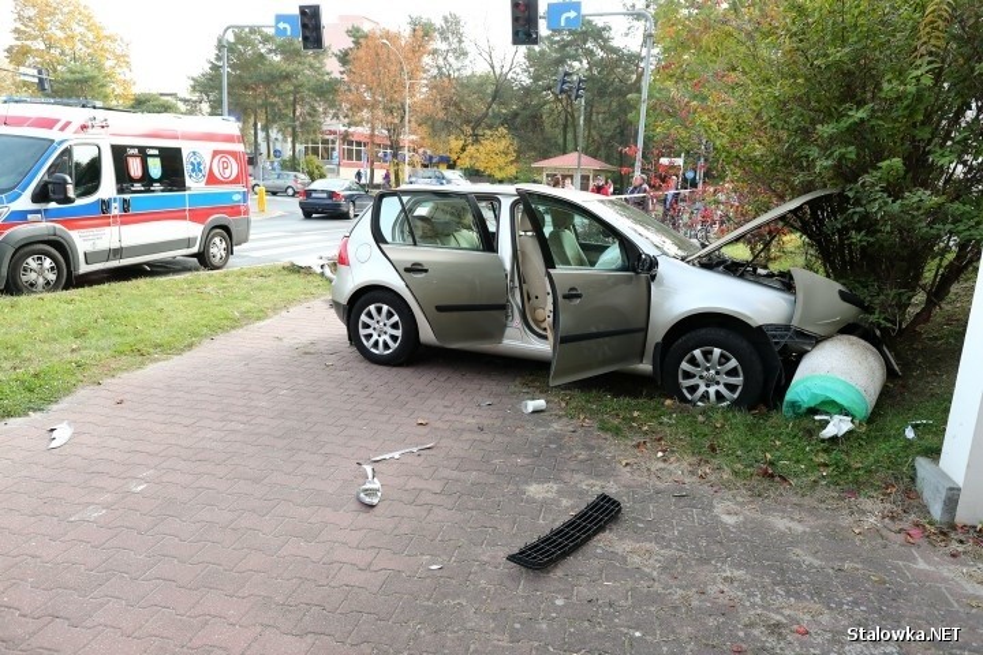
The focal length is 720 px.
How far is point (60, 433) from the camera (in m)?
4.84
